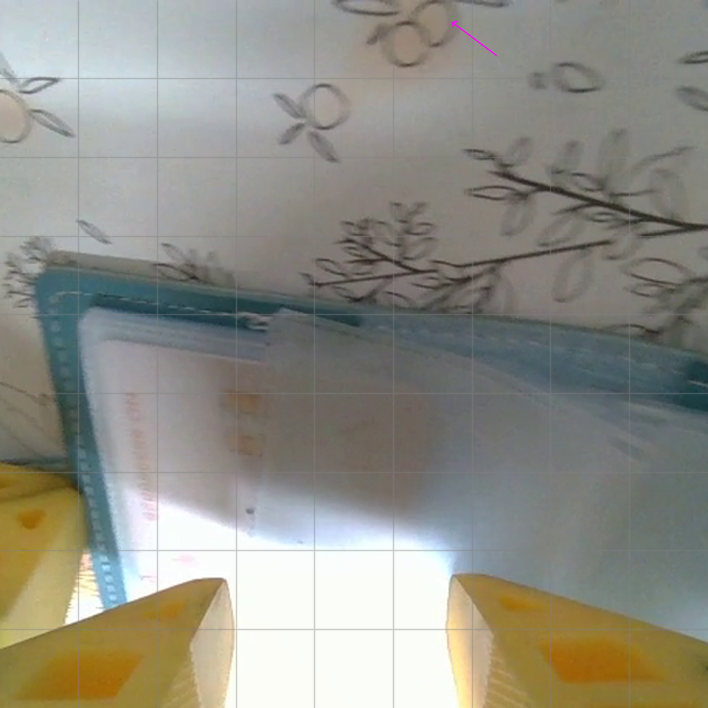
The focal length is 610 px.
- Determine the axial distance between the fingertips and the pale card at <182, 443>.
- 1.7 cm
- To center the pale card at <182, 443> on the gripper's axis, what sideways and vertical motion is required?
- left 2.6 cm / up 1.8 cm
